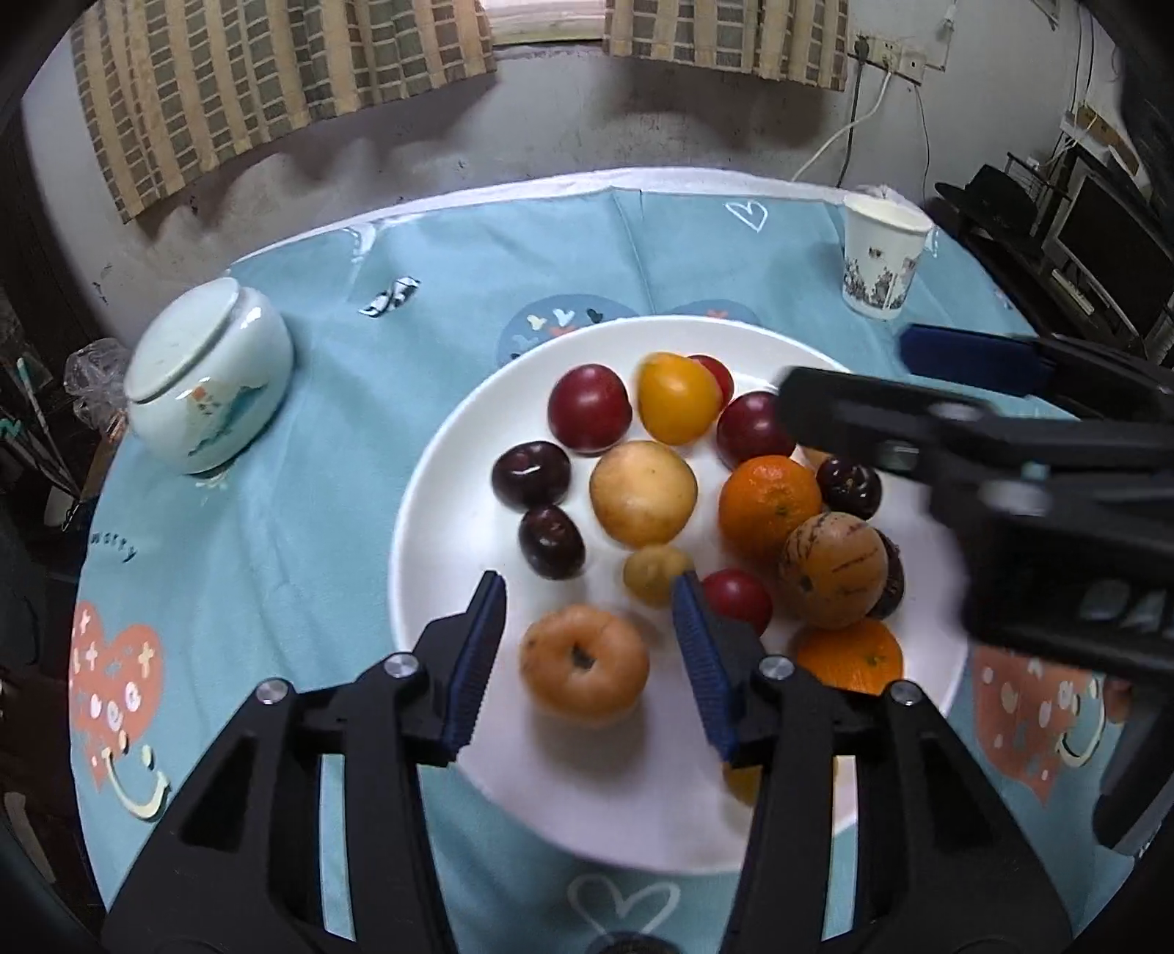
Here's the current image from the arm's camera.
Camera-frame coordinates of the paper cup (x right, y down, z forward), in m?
(0.204, -0.158, 0.227)
